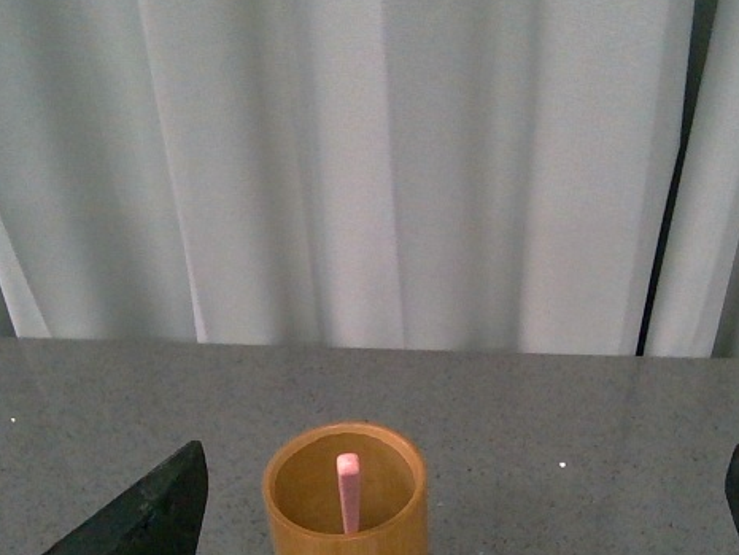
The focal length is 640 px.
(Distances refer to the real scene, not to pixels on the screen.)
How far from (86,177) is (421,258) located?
1.076 ft

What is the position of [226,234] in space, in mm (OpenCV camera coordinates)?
(-135, -40, 610)

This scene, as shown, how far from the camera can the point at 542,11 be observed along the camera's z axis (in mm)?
494

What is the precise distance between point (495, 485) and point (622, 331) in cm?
23.3

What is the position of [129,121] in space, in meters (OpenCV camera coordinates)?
(-0.219, -0.142, 0.599)

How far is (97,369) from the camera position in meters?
0.627

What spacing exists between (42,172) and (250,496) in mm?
364

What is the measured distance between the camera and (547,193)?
21.72 inches

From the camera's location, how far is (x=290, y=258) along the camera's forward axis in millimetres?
642

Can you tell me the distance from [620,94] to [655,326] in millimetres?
238

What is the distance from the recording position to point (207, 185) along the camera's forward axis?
1.920 ft

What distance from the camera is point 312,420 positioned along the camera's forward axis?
0.543 metres

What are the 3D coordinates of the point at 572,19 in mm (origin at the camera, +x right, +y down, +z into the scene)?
(155, -195, 484)

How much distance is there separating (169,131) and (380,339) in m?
0.276

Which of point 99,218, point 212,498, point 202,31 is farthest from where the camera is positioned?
point 99,218

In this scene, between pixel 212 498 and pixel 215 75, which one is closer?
pixel 212 498

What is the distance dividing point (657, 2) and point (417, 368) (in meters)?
0.363

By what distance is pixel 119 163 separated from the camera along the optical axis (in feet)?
2.041

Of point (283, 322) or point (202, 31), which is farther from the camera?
point (283, 322)

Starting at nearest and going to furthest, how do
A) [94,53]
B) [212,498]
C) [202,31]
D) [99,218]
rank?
[212,498] < [202,31] < [94,53] < [99,218]

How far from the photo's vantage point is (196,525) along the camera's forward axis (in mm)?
95

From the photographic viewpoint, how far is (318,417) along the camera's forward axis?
0.545 m

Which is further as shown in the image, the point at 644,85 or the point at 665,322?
the point at 665,322
